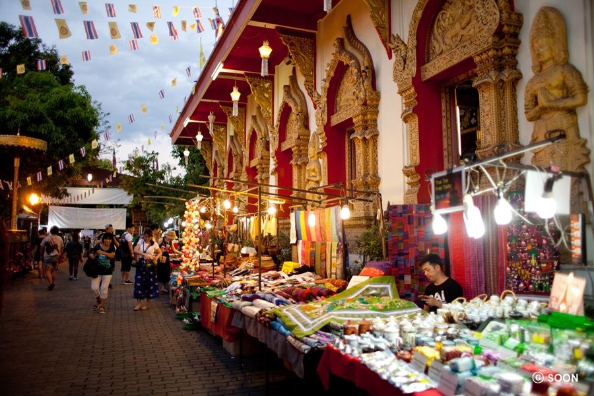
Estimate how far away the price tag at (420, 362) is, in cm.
299.8
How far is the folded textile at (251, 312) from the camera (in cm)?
546.9
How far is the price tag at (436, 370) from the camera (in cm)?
276.4
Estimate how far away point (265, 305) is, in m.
5.578
